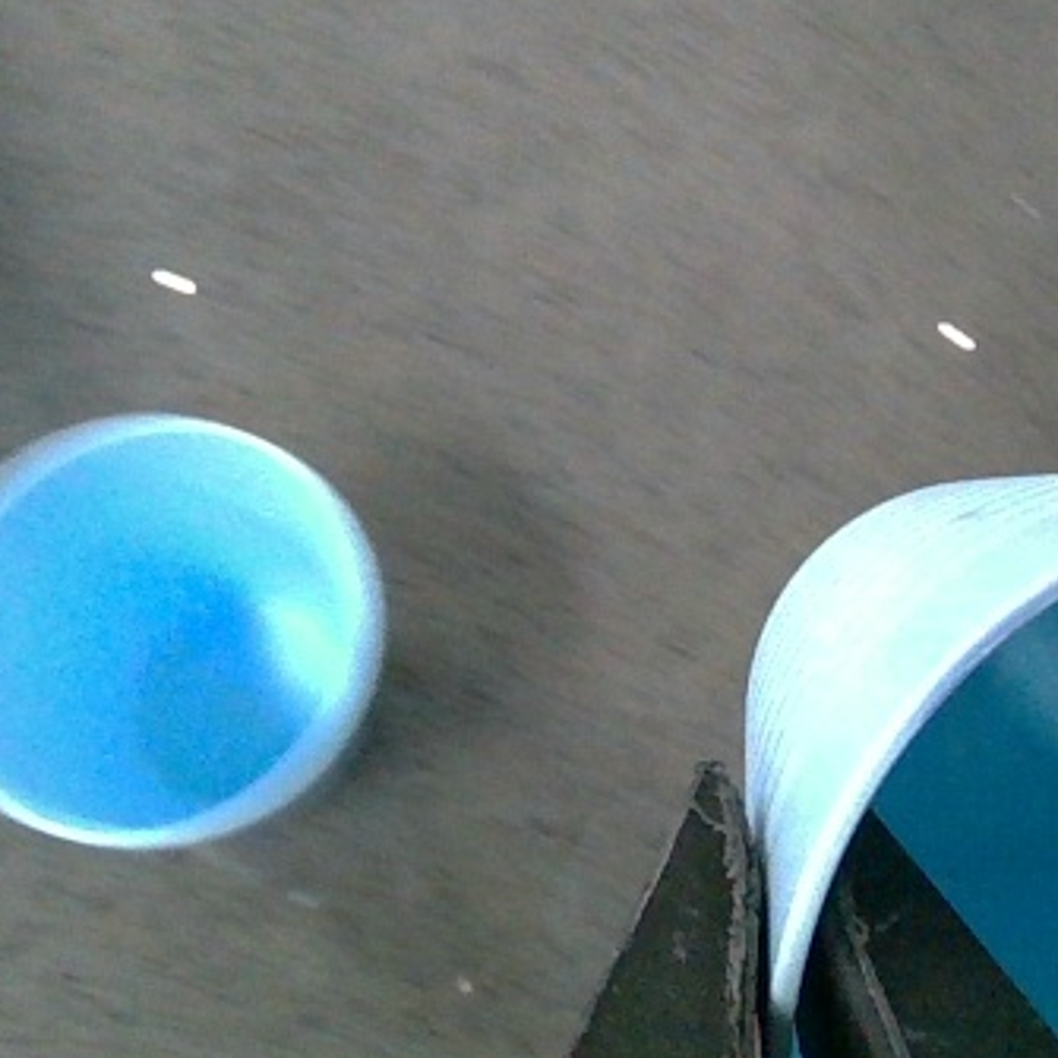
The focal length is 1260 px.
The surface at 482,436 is 0.000 m above the table.
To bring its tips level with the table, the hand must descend 0.205 m.
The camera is 0.305 m above the table.
